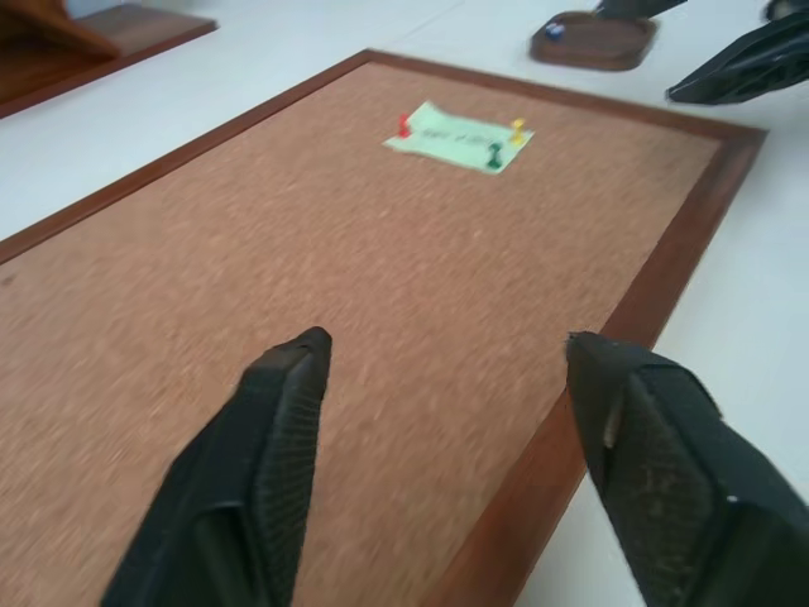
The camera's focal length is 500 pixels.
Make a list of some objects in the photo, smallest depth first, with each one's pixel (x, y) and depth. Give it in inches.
- brown cork board: [449, 299]; 8.0 in
- green paper note: [459, 141]; 11.5 in
- brown wooden tray: [314, 148]; 11.8 in
- brown wooden stand: [588, 41]; 14.6 in
- blue push pin: [554, 30]; 15.0 in

